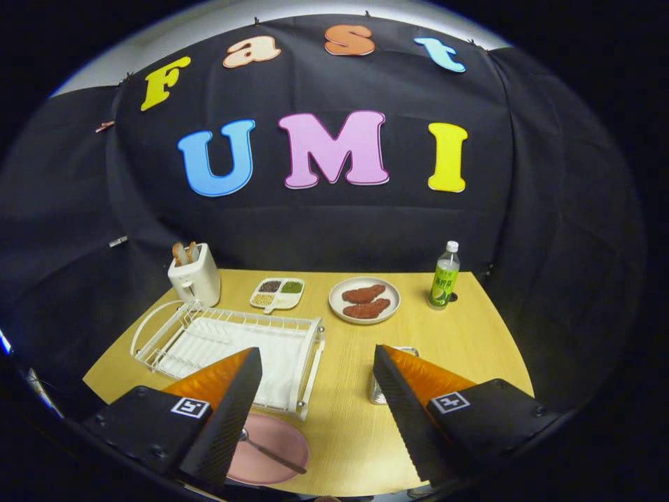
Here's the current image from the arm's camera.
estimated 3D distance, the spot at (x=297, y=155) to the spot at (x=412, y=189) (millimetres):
415
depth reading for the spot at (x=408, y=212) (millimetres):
785
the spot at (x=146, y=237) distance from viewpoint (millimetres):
786
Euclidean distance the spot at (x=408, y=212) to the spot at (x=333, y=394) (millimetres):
692
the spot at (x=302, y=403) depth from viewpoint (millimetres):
321
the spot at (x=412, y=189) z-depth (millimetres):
747
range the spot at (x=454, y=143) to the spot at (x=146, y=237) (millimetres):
1348
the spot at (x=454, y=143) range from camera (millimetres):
658
